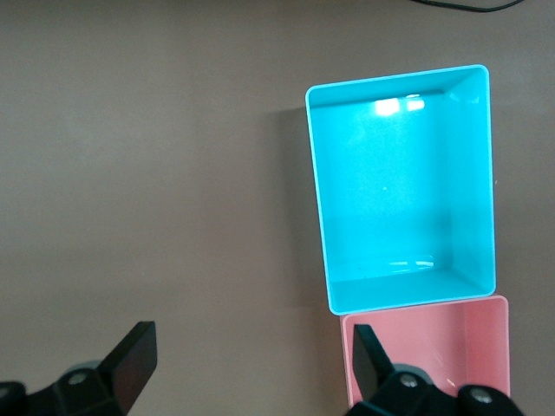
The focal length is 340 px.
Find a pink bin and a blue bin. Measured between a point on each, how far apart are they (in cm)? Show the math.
Pink bin: pixel (455, 340), depth ≈ 59.5 cm
Blue bin: pixel (401, 142), depth ≈ 54.6 cm
Difference in the image plane ≈ 36.2 cm
Depth difference = 59.5 − 54.6 = 4.9 cm
Straight-line distance = √(difference in the image plane² + depth difference²) = √(36.2² + 4.9²) = 36.5 cm
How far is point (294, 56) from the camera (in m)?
0.526
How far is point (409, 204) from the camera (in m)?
0.560
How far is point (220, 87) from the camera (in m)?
0.533
